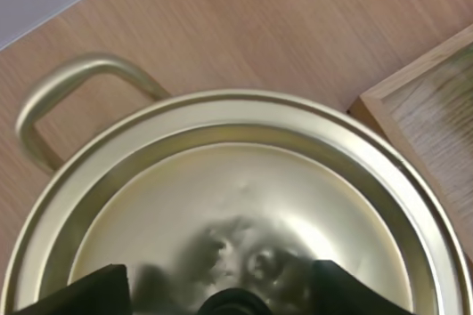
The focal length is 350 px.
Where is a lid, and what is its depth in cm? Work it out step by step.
Pixel: (214, 190)
Opposite edges: (13, 253), (460, 253)
Size in pixels = 460 - 13 = 447 px
True size ~ 16.3 cm
Distance from the camera = focal length * true size / size in pixels = 350 * 16.3 / 447 = 12.8 cm
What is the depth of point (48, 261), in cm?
12.7
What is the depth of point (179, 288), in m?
0.131
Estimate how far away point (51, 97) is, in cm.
11.4
